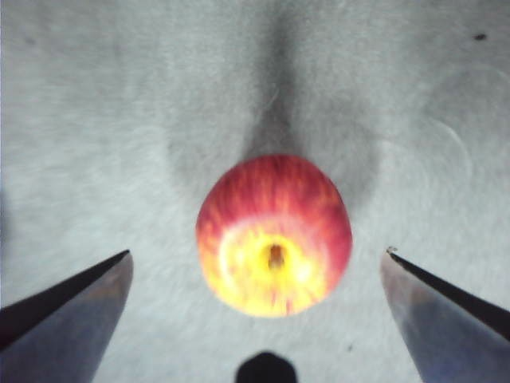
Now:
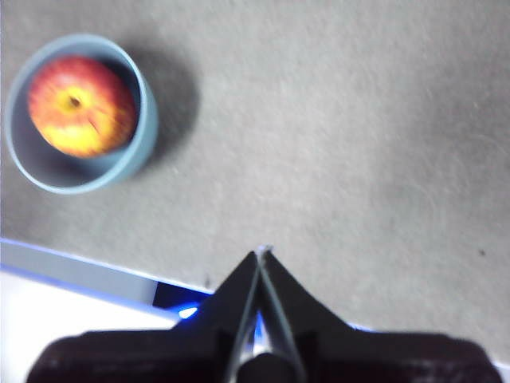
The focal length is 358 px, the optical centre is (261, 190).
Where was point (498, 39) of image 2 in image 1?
[352, 81]
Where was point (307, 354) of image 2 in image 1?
on the gripper
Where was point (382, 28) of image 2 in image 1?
[199, 82]
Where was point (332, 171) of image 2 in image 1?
[180, 273]
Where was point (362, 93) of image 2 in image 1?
[193, 176]
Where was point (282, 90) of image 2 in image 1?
[98, 180]
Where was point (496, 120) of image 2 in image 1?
[357, 196]
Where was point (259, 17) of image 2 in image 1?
[39, 81]
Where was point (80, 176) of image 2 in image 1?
out of view
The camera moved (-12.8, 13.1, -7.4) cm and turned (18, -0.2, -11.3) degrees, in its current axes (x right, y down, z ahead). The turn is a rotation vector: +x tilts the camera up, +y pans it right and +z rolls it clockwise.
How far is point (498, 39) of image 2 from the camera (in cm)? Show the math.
Same point in image 1: (352, 81)
Lens distortion: small
With the camera's turn undone = (352, 81) rotated by (-18, 0.2, 11.3) degrees = (358, 215)
Shift in y = 215 - 39 = 176 px
Pixels from centre = 215 - 190 = 25 px
Depth = (focal length * move down - pixels from centre * move ahead) / shift = (358 * 13.1 - 25 * (-7.4)) / 176 = (4689.8 - (-185)) / 176 = 4874.8 / 176 = 27.7 cm
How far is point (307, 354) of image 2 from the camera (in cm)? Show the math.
Same point in image 1: it moves with the camera, so can't triangulate
Estimated depth ≈ 6.4 cm
